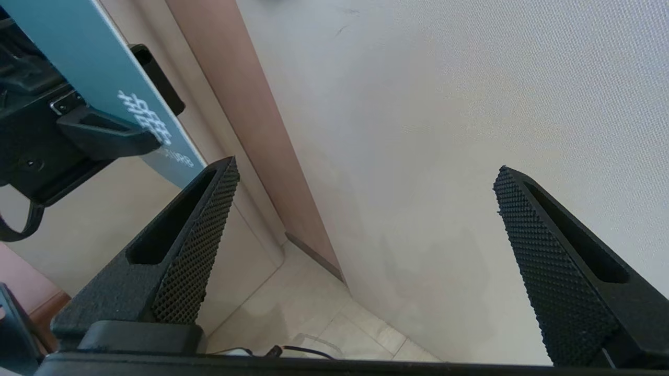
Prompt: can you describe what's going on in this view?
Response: two black gripper fingers with textured inner faces stick up from the bottom of the frame, with nothing held between them. behind them is a big off-white surface with a pinkish-brown strip along its left side, and pale tiles show near the bottom. at the upper left there's a light blue panel next to some black hardware.

Prompt: How far is pixel (636, 114) from me, looking through this camera, in inches?
Response: roughly 7.2 inches

Prompt: depth from camera for the light tiled floor at (308, 318)
In inches, please.
Response: roughly 36.4 inches

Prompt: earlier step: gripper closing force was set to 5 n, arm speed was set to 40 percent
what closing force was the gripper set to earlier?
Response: the gripper closing force was set to 5 n.

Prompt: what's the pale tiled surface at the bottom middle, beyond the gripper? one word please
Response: floor

Prompt: distance camera pixel (491, 262)
In inches, please.
Response: roughly 15.0 inches

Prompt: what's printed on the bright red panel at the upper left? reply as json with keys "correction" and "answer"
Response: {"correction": "the panel is light blue, not red", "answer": "a white pattern of small marks"}

